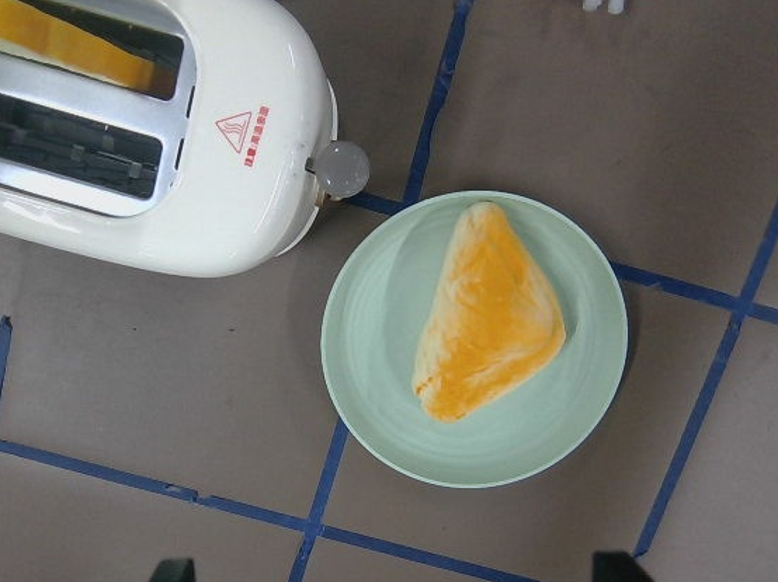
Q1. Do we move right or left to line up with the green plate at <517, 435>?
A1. My answer: right.

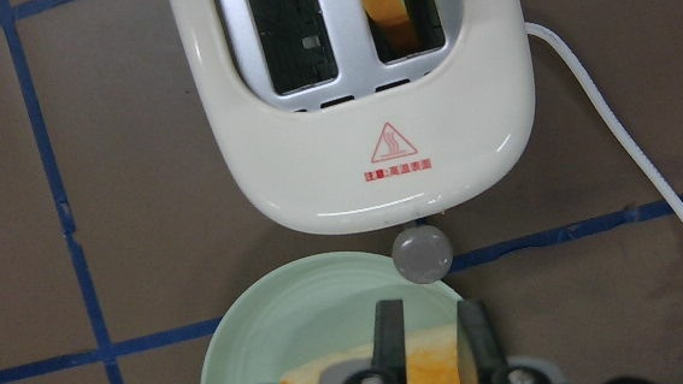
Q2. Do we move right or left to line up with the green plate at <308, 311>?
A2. My answer: left.

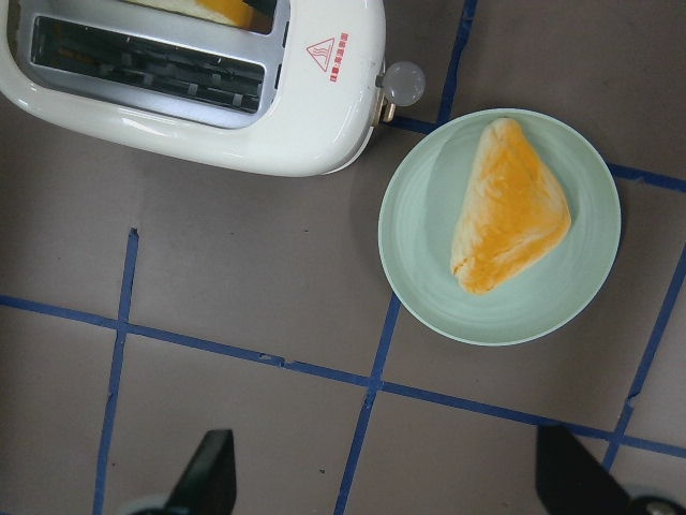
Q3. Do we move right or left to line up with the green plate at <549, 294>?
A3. My answer: right.

